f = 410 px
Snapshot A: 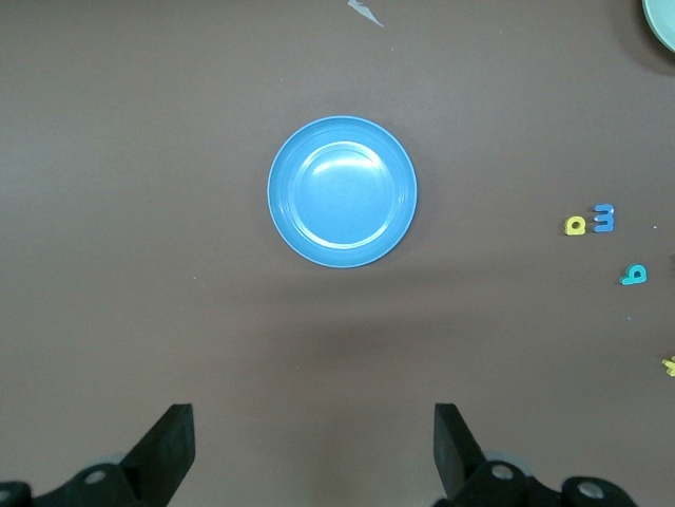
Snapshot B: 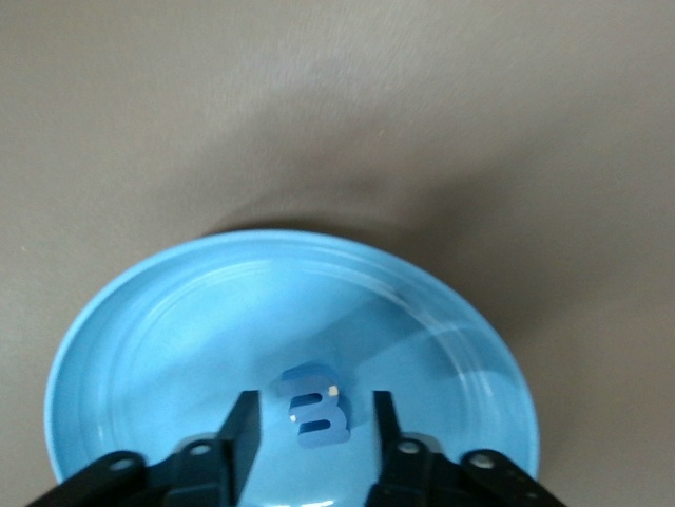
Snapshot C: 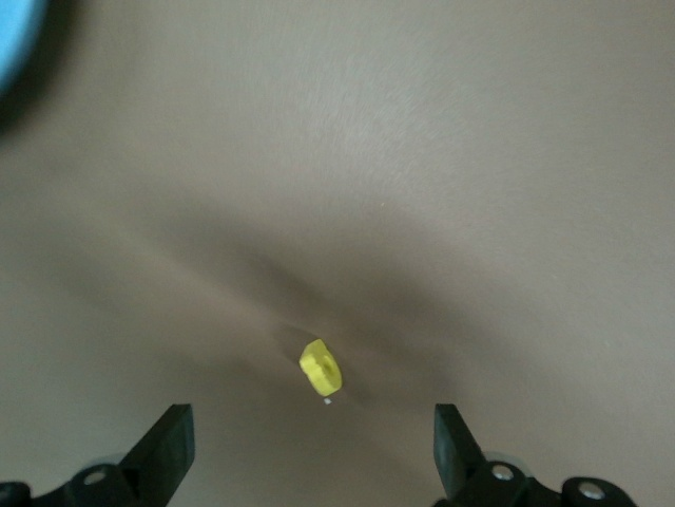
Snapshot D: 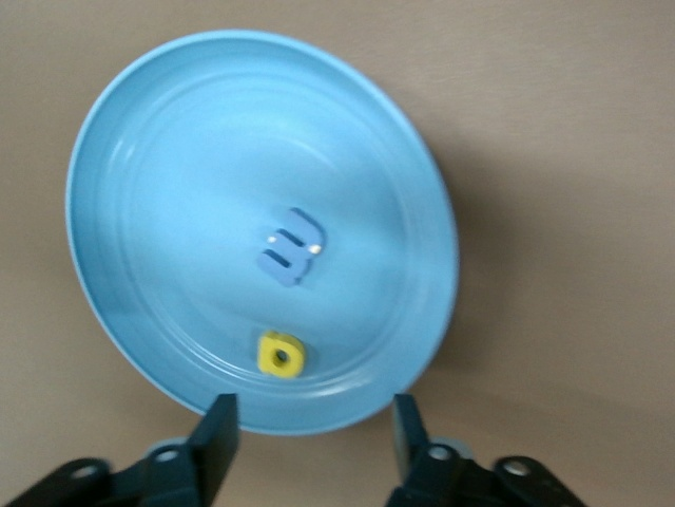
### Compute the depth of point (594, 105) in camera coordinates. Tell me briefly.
Close to 17 cm.

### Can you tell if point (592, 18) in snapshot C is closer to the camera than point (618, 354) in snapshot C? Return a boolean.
true

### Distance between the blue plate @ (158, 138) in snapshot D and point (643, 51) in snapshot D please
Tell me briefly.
21 cm

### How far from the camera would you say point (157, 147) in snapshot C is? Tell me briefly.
20 cm from the camera.

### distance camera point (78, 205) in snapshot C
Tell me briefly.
21 cm from the camera.

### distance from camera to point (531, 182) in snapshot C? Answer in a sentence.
Its depth is about 20 cm.

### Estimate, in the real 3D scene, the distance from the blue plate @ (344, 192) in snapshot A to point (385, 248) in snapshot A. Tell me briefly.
Just about 9 cm.

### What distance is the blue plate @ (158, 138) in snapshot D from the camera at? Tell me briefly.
20 cm from the camera.

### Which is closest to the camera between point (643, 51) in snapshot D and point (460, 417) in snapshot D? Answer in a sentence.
That's point (643, 51) in snapshot D.

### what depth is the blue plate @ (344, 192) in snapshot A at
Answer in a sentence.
I'd estimate 55 cm.

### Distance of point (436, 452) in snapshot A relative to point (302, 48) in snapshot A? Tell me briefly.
Roughly 52 cm.

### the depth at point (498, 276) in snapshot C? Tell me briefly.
Around 21 cm.

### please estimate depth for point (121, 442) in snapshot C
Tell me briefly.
About 23 cm.

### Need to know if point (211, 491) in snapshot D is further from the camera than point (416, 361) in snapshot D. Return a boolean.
false

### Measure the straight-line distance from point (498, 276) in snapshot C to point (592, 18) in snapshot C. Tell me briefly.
Estimated: 12 cm.

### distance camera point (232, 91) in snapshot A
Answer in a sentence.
I'd say 55 cm.

